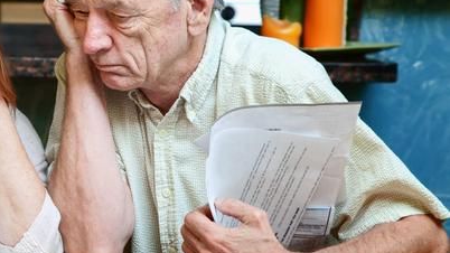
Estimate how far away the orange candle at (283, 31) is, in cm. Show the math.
Endpoints: (261, 27), (301, 35)
Physical size ≈ 9.9 cm
Size in the image = √((301 − 261)² + (35 − 27)²) = 41 px
Focal length ≈ 1080 px
Depth = focal length × physical size ÷ size in the image = 1080 × 9.9 ÷ 41 = 260.8 cm
